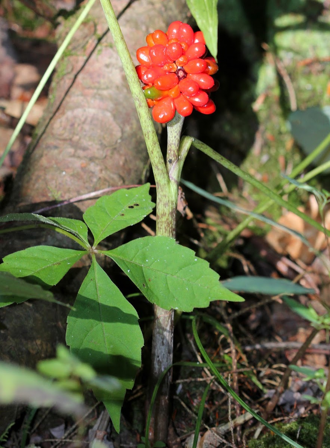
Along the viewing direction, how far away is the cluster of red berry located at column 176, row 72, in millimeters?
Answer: 288mm
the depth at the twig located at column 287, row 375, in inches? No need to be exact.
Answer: 14in
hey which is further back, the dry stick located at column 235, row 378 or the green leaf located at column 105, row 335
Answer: the dry stick
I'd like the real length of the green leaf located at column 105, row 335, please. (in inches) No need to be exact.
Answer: 4in
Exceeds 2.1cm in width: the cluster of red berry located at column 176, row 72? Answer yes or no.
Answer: yes
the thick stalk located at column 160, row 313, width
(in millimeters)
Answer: 12mm
